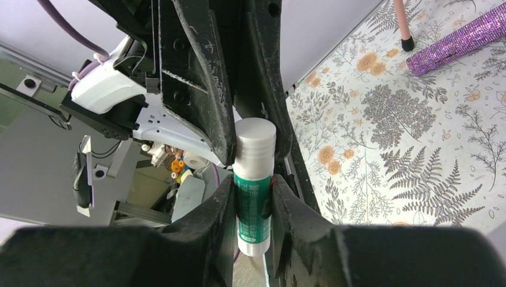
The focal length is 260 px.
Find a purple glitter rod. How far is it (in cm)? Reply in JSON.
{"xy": [459, 40], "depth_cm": 38.1}
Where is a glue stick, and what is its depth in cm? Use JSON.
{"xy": [253, 197], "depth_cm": 12.2}
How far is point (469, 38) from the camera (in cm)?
37.3
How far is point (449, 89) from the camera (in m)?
0.396
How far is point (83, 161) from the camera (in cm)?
63.2
